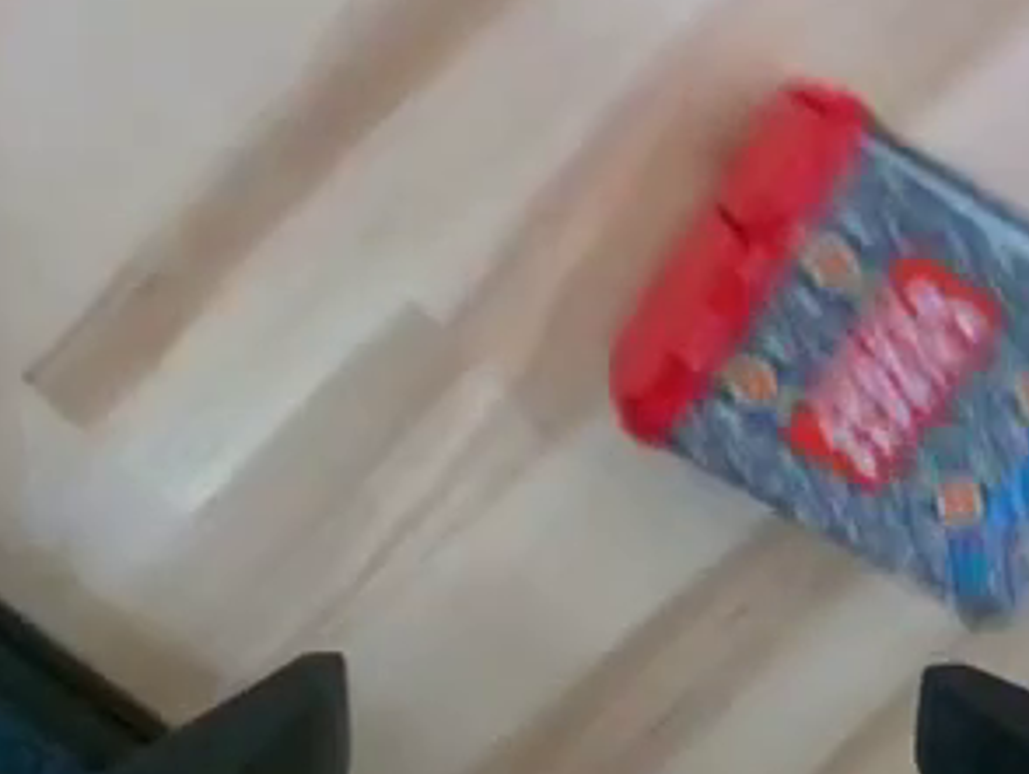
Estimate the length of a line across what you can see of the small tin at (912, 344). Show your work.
Actual size ~ 6.1 cm
Opposite edges: (796, 521), (1003, 209)
Size in pixels = sqrt((1003 - 796)**2 + (521 - 209)**2) = 374 px
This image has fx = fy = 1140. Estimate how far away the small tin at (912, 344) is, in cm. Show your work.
Distance = focal length * actual size / size in pixels = 1140 * 6.1 / 374 = 18.6 cm
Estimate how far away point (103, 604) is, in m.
0.253
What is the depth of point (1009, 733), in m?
0.090
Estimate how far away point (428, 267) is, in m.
0.225
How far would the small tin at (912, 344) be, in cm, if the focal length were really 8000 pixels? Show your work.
Distance = focal length * actual size / size in pixels = 8000 * 6.1 / 374 = 130.5 cm
